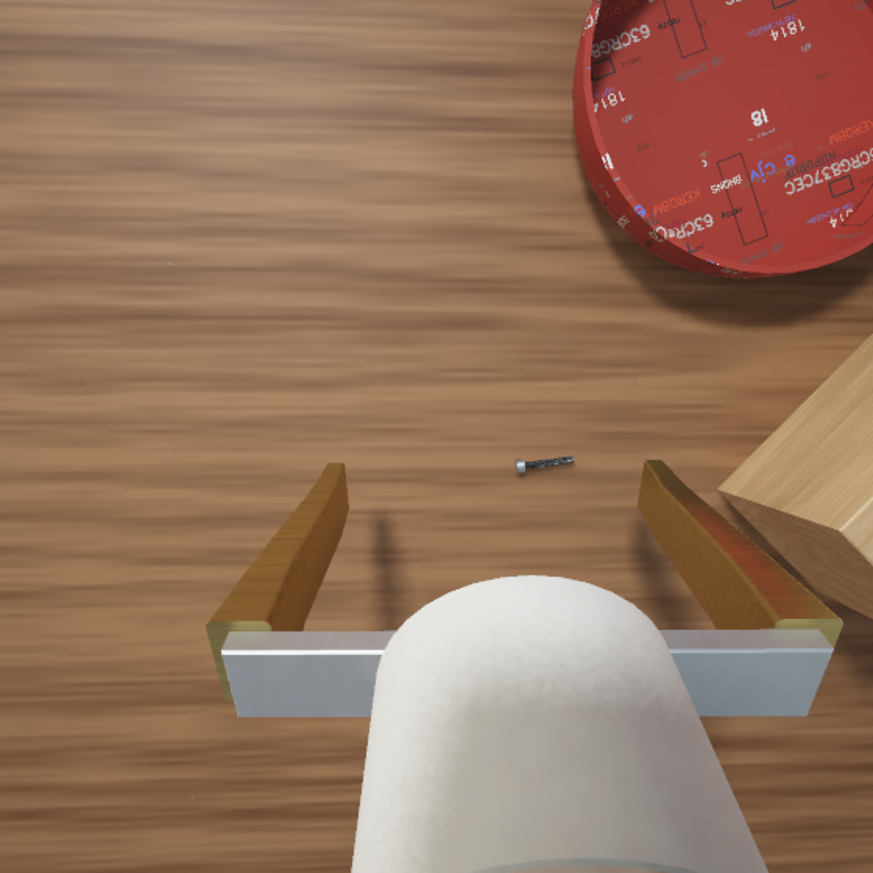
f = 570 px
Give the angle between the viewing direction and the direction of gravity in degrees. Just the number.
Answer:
6
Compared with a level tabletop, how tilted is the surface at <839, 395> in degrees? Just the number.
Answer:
90
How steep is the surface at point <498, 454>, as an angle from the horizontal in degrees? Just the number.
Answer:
0
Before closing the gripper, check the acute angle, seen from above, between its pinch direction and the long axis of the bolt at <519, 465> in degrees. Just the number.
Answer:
6
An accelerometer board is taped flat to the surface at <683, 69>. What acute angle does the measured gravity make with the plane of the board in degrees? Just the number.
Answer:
90
